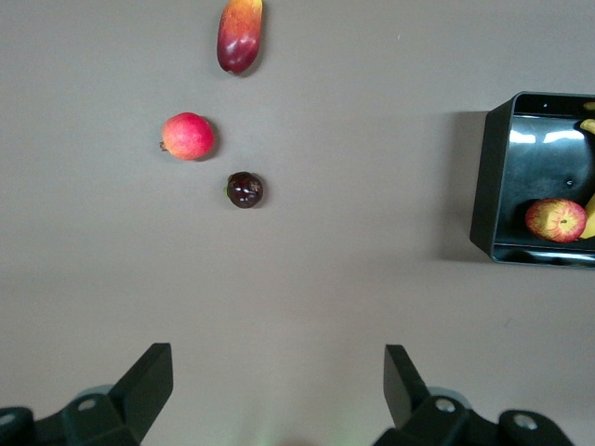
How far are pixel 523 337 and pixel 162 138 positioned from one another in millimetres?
734

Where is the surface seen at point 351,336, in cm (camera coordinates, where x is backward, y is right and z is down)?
(-66.2, 9.5, 20.2)

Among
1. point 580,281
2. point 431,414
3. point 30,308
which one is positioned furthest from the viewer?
point 30,308

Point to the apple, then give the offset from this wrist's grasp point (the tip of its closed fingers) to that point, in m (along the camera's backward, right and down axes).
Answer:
[556,218], offset (-0.379, 0.400, -0.075)

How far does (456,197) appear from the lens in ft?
2.013

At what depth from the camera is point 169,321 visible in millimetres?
679

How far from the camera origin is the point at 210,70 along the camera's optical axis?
0.603m

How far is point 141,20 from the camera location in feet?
1.963

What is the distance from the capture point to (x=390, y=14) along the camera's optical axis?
1.883ft

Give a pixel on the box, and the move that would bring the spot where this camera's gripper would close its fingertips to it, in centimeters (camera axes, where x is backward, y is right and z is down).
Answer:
(485, 177), offset (-40.5, 30.5, -14.2)

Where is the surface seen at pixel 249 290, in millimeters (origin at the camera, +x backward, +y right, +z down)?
(-660, -93, 116)

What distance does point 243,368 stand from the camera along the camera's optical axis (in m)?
0.686

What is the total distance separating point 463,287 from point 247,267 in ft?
1.267

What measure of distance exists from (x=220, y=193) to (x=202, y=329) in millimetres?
259

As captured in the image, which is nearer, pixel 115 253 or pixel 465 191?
pixel 465 191

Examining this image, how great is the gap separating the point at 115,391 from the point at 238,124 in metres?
0.550

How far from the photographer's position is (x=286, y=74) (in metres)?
0.596

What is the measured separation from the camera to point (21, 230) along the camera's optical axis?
66.8cm

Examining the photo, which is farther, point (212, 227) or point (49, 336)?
point (49, 336)
